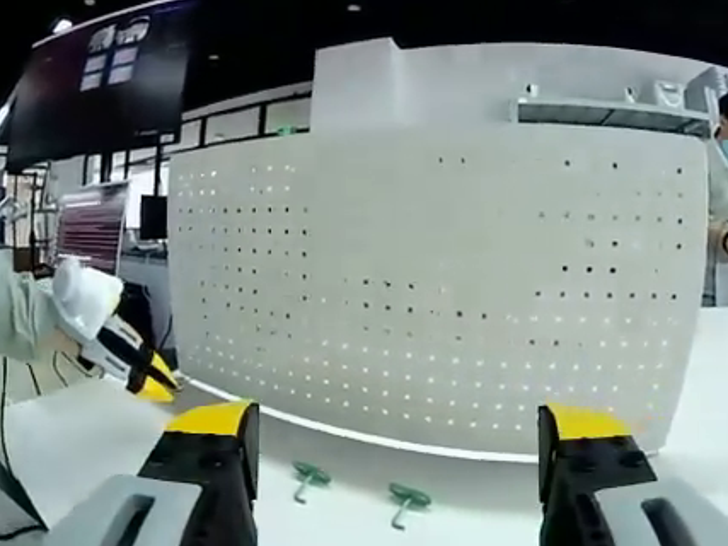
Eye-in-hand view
(1) From the camera's point of view, is the pegboard seen at [459, 280] or the dark monitor seen at [109, 75] farther away?
Solution: The dark monitor
(2) Is the surface at [445, 314] at less than 60 cm from the camera? True or false?
Solution: True
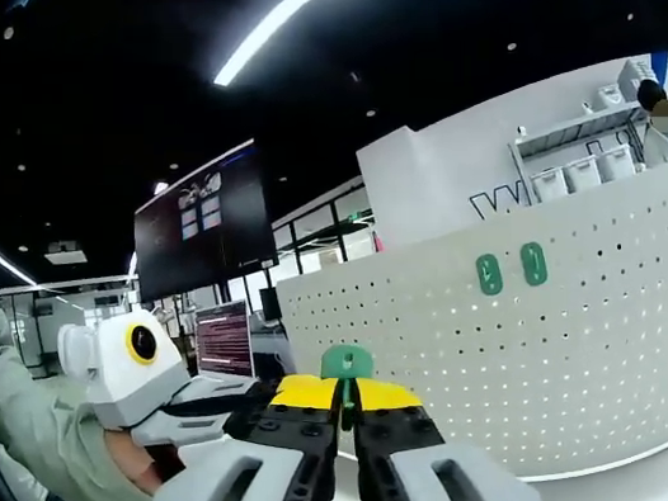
(3) From the camera's point of view, is the surface at [202, 218] or the surface at [160, 373] farther away?
Solution: The surface at [202, 218]
(4) Is the dark screen seen at [200, 227] at less than 45 cm from the camera? True or false?
Solution: False
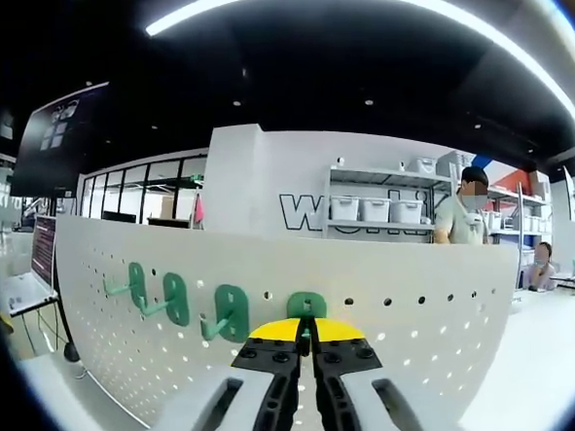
(5) From the camera's point of view, is the surface at [202, 259] or the surface at [257, 198] farther away?
Solution: The surface at [257, 198]
(6) Is the surface at [415, 176] at less than 100 cm from the camera? True or false?
Solution: False
